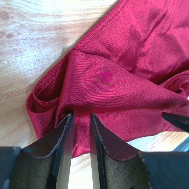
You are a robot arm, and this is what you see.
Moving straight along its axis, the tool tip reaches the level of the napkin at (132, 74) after 49mm.
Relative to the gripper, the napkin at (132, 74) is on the right.
